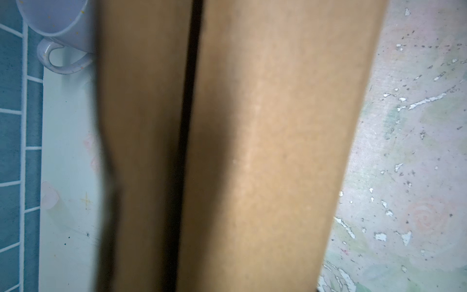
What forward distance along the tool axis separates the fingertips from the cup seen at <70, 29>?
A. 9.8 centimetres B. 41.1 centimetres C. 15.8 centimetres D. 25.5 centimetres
C
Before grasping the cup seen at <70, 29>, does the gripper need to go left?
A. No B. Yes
B
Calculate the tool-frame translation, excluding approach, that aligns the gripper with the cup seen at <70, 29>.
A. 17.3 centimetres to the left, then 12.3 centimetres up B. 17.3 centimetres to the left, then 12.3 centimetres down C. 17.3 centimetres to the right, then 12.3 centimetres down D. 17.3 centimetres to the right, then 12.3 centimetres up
A
